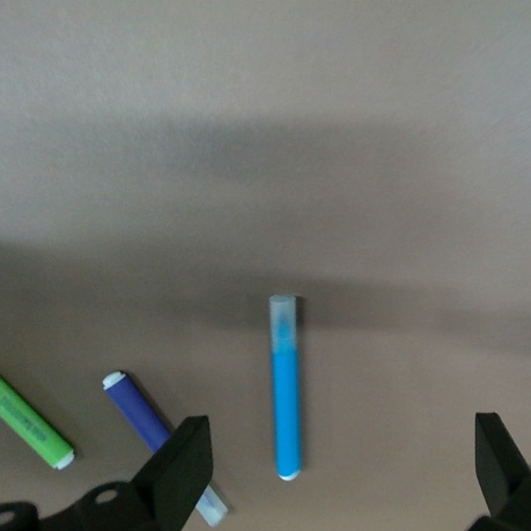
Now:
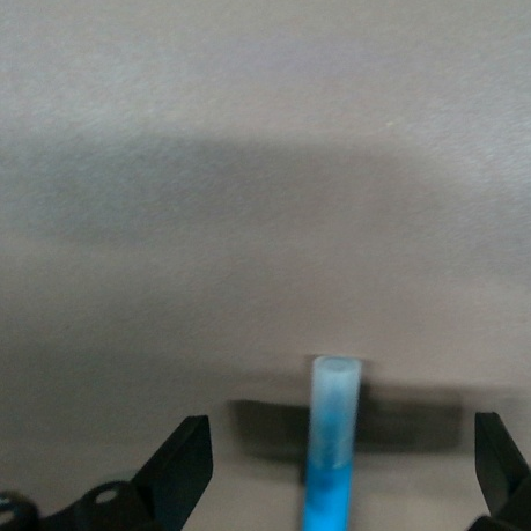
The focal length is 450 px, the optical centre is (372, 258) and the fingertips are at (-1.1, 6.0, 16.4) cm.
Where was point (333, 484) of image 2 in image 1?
[284, 361]
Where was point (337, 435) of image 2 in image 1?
[284, 335]
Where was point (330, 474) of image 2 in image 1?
[282, 356]
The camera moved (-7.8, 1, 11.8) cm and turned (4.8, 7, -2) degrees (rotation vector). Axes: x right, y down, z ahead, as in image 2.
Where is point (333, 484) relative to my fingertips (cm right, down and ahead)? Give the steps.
Same point in image 1: (284, 361)
Lens distortion: small
With the camera's turn undone = (284, 361) rotated by (-4.8, -7, 2) degrees = (218, 401)
Disparity in x = 218 − 333 = -115 px
Pixels from centre = 218 − 372 = -154 px
Depth = (focal length × move right − pixels from centre × move ahead) / disparity = (450 × (-7.8) − (-154) × 11.8) / (-115) = (-3510 − (-1817.2)) / (-115) = -1692.8 / (-115) = 14.7 cm
Right of the camera = (x − centre x) × depth / focal length = (333 − 372) × 14.7 / 450 = -1.3 cm
Down from the camera = (y − centre y) × depth / focal length = (484 − 258) × 14.7 / 450 = 7.4 cm
Offset = (right, down, depth) − fingertips = (-1.3, 7.4, 14.7) − (-1.1, 6.0, 16.4) = (-0.2, 1.4, -1.7) cm
Between the fingers? maybe
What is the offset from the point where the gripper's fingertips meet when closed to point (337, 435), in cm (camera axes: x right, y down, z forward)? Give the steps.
Same point in image 1: (284, 335)
Lens distortion: small
With the camera's turn undone = (284, 335) rotated by (-4.8, -7, 2) degrees = (220, 373)
Disparity in x = 220 − 337 = -117 px
Pixels from centre = 220 − 372 = -152 px
Depth = (focal length × move right − pixels from centre × move ahead) / disparity = (450 × (-7.8) − (-152) × 11.8) / (-117) = (-3510 − (-1793.6)) / (-117) = -1716.4 / (-117) = 14.7 cm
Right of the camera = (x − centre x) × depth / focal length = (337 − 372) × 14.7 / 450 = -1.1 cm
Down from the camera = (y − centre y) × depth / focal length = (435 − 258) × 14.7 / 450 = 5.8 cm
Offset = (right, down, depth) − fingertips = (-1.1, 5.8, 14.7) − (-1.1, 6.0, 16.4) = (0.0, -0.2, -1.7) cm
Between the fingers? yes
